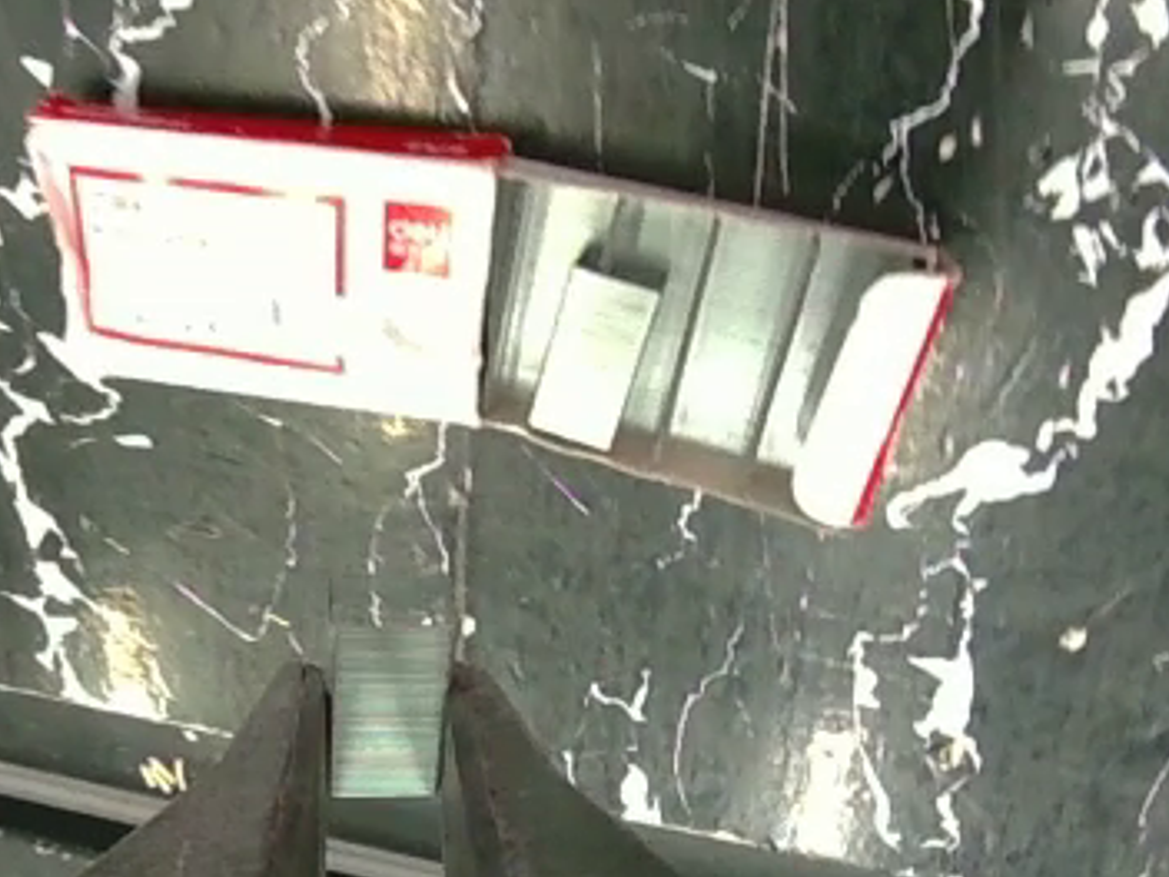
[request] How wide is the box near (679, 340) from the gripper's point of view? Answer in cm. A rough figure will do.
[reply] 4
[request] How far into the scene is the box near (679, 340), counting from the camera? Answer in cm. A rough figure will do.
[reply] 18
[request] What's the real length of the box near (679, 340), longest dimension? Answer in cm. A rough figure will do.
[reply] 12
